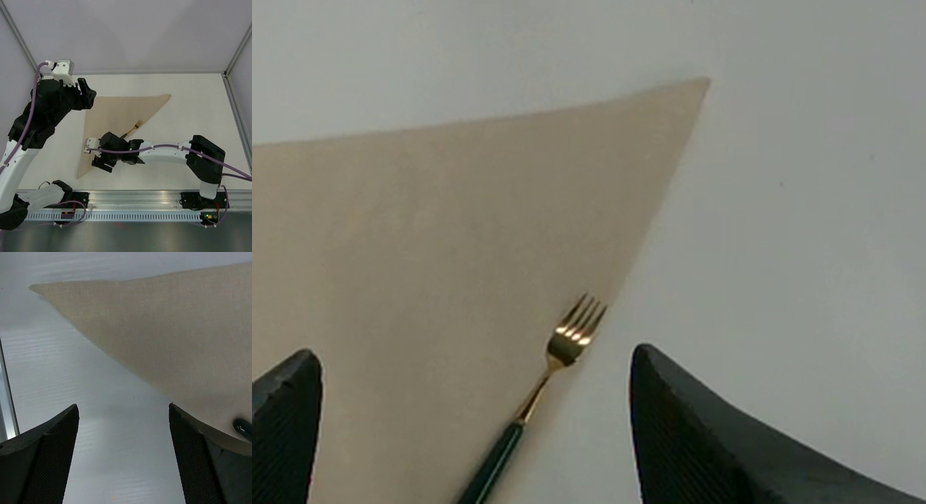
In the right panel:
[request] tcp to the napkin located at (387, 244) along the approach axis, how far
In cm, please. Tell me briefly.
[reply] About 29.6 cm.
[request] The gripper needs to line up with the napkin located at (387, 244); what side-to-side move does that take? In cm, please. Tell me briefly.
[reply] Something like 6.5 cm left.
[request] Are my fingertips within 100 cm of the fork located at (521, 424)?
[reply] yes
